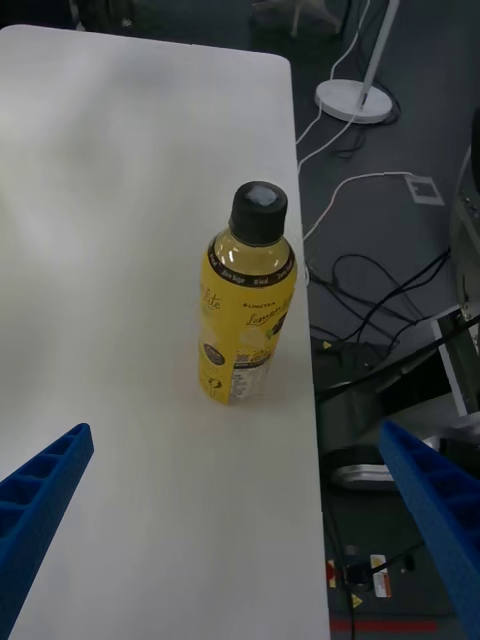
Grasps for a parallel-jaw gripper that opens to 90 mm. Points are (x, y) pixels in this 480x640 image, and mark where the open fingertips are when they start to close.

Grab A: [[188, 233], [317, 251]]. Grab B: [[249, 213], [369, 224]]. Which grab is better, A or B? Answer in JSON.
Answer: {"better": "A", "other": "slips"}

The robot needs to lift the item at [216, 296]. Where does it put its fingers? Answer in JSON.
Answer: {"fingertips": [[193, 253], [315, 244]]}

